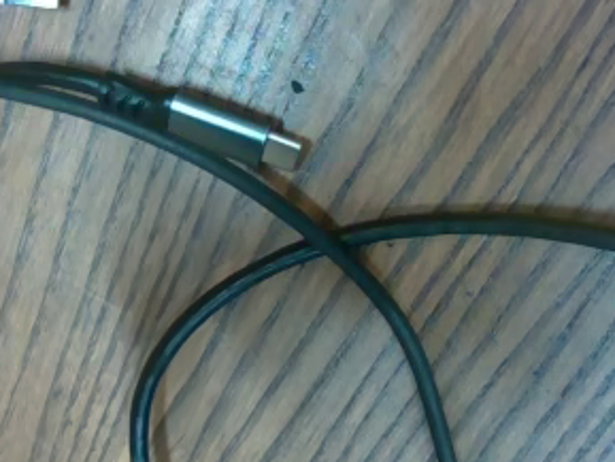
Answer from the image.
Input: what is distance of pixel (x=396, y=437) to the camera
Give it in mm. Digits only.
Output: 159
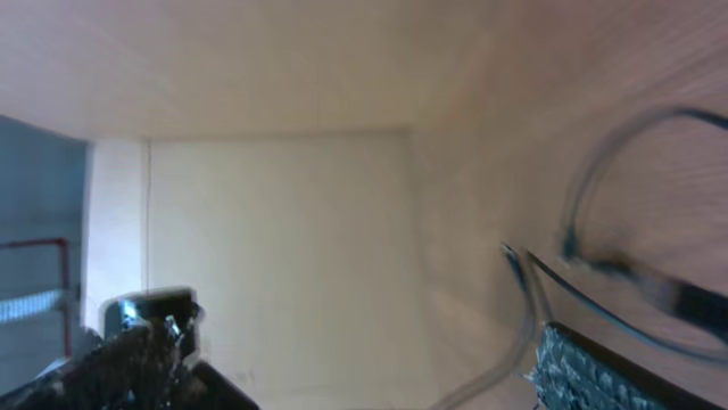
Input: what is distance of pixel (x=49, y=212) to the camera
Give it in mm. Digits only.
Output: 1977
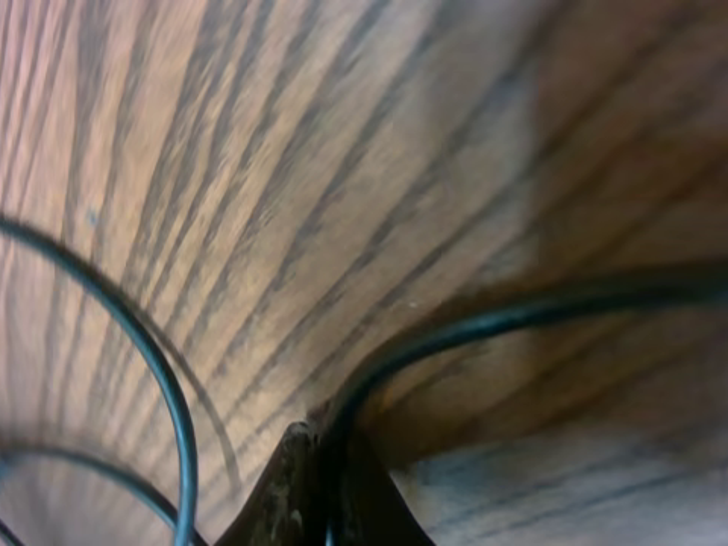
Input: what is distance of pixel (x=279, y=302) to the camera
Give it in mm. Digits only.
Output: 92
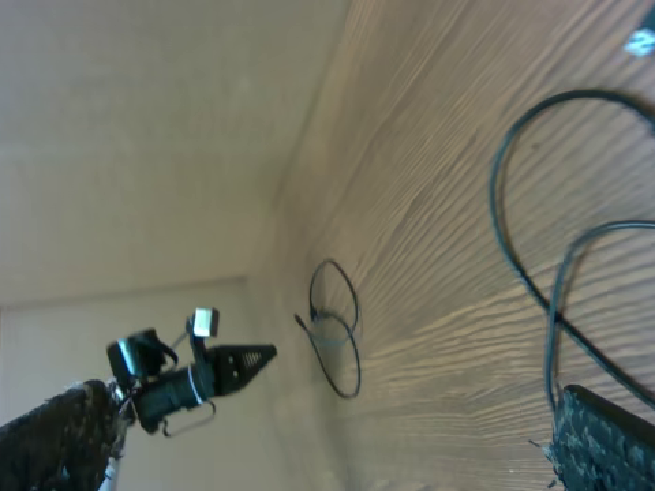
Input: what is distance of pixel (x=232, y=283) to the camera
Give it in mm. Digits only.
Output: 1390
